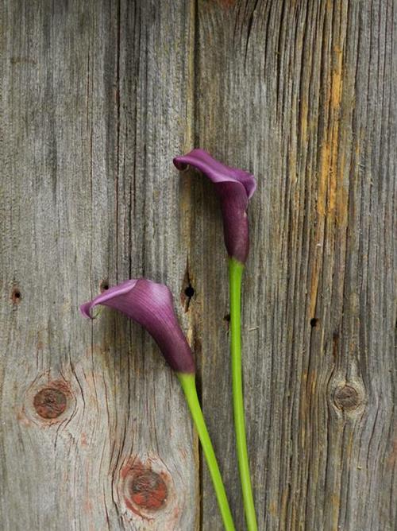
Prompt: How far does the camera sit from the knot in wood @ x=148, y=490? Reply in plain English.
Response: 77.6 centimeters.

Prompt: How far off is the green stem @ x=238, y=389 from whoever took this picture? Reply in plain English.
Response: It's roughly 74.0 centimeters from the lens.

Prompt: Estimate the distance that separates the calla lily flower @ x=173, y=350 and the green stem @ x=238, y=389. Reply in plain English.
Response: It comes to 5.7 centimeters.

